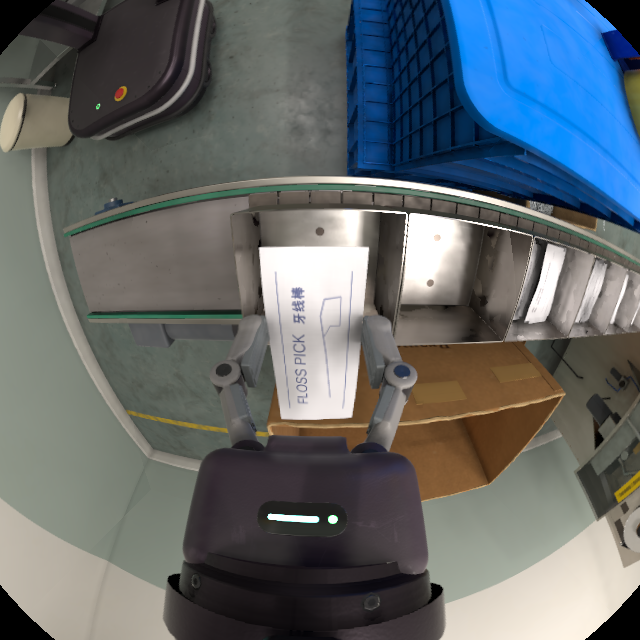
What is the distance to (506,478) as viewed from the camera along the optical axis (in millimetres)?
1320

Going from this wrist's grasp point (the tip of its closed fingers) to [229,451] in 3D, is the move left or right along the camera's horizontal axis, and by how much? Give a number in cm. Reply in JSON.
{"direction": "left", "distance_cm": 2.0}

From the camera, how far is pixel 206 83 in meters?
0.490

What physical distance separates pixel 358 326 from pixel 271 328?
1.74 inches

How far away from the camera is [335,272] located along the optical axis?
0.361 feet

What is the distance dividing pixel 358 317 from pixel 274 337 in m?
0.044

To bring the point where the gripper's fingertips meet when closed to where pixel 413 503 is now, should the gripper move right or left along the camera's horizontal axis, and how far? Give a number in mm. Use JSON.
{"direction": "right", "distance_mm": 24}

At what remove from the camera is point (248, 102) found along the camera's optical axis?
1.890 ft

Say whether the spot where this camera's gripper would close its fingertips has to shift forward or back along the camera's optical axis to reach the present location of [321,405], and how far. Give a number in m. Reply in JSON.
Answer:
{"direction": "forward", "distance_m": 0.034}

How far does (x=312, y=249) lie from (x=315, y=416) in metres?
0.109

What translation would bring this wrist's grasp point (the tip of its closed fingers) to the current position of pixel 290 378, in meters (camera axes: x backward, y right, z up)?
(-0.024, -0.015, -0.026)

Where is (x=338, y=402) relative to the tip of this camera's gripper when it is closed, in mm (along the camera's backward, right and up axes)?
(-32, 14, -44)

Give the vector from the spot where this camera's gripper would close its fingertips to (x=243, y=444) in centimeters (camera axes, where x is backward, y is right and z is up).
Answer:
(5.3, -2.1, -3.0)

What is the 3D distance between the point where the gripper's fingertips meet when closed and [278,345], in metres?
0.024

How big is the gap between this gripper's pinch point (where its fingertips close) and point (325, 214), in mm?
210

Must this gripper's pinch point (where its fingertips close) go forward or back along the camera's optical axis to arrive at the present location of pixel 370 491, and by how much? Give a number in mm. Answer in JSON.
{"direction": "back", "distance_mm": 74}

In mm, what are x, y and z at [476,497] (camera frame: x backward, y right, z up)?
(-1257, 1150, -1304)

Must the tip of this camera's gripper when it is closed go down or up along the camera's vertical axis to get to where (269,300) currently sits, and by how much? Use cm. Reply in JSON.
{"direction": "up", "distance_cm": 1.8}

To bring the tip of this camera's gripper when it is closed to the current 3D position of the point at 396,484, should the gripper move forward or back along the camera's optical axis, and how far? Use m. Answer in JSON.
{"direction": "back", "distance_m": 0.073}

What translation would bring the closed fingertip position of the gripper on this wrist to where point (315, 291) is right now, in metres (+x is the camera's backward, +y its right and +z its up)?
(0.005, 0.001, 0.021)
